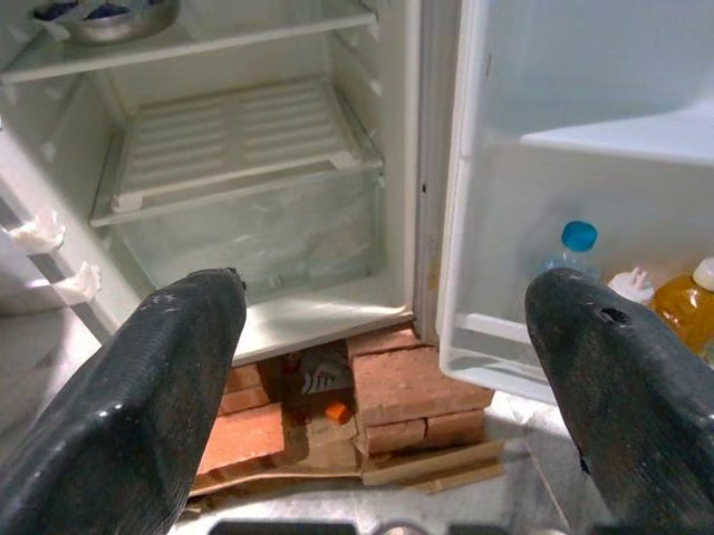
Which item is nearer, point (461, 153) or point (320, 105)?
point (461, 153)

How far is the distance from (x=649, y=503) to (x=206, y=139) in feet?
2.198

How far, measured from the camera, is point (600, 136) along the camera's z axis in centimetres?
34.4

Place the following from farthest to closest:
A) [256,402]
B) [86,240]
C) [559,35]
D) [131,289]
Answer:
[256,402], [131,289], [86,240], [559,35]

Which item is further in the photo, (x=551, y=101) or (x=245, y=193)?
(x=245, y=193)

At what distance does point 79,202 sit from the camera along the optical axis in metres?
0.550

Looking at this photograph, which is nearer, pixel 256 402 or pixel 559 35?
pixel 559 35

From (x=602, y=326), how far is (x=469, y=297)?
0.438 metres

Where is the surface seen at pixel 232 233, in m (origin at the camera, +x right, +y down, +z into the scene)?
(-0.184, -0.052, 0.638)

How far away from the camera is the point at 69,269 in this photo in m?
0.510

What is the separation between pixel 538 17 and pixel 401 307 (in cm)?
45.6

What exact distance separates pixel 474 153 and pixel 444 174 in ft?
0.359

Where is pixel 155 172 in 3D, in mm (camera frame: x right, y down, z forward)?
(-276, -131, 599)

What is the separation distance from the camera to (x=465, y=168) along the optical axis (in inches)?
14.45

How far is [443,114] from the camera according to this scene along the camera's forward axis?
426mm

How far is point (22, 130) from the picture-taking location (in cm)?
47.1

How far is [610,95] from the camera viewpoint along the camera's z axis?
35.8 cm

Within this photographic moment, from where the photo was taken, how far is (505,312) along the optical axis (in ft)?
1.676

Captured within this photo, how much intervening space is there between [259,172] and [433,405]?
42.0 centimetres

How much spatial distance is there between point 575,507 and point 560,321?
0.804 meters

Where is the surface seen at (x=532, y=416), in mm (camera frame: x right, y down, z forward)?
(310, 267, 828)

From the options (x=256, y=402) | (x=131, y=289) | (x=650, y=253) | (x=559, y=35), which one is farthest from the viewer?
(x=256, y=402)

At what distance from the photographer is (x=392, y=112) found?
523mm
